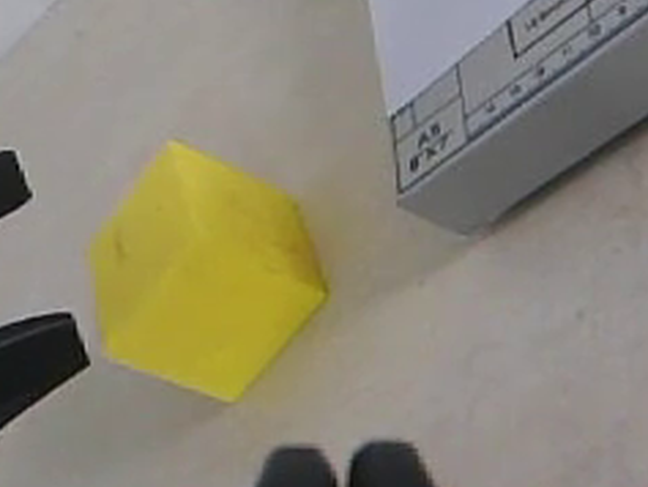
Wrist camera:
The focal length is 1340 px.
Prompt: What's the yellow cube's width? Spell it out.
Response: Three inches

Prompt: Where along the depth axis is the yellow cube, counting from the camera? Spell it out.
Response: Eighteen inches

